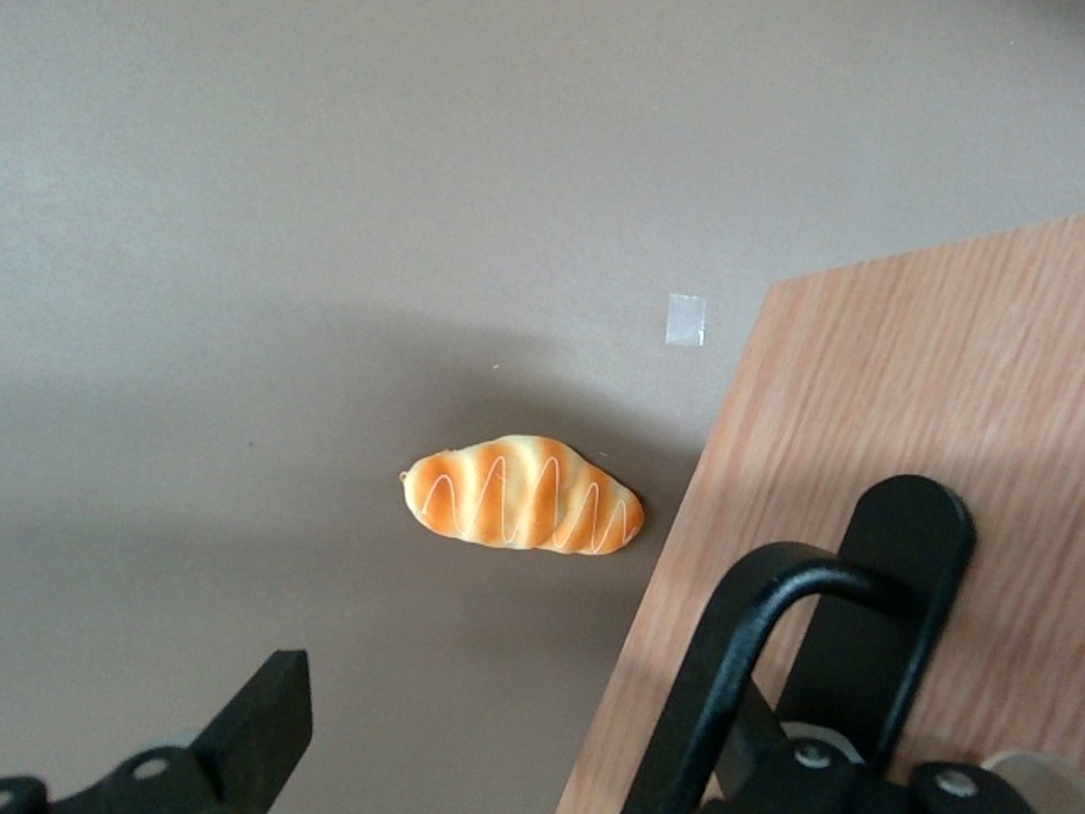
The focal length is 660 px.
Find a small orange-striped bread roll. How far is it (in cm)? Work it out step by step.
Position in the image: (514, 490)
Edges: (403, 482), (638, 501)
Size in the image = √((638 − 403)² + (501 − 482)²) = 236 px
Actual size ≈ 13.0 cm
Distance = focal length × actual size / size in the image = 660 × 13.0 / 236 = 36.4 cm
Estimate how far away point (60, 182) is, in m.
0.314
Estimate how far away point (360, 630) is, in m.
0.362
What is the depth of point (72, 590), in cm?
32.8
